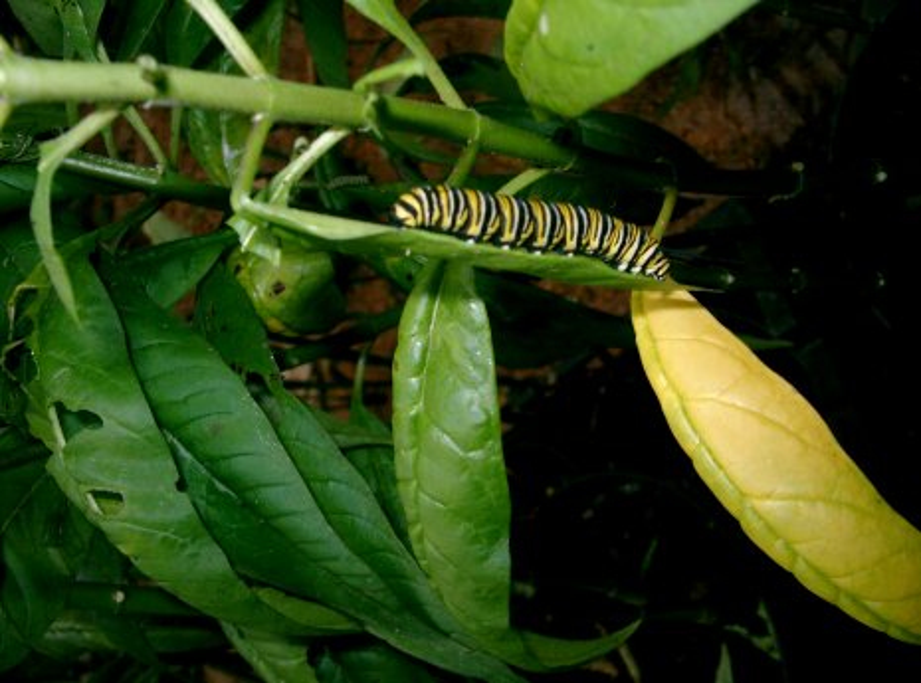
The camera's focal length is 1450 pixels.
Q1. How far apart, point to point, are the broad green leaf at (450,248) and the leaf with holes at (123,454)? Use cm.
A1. roughly 8.8 cm

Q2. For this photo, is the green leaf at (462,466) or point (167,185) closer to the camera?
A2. the green leaf at (462,466)

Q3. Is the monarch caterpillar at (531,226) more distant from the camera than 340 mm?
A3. nope

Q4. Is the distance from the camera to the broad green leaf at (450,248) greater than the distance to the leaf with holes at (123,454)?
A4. nope

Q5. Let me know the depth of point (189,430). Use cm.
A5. roughly 25.5 cm

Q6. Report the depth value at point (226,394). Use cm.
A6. roughly 25.3 cm

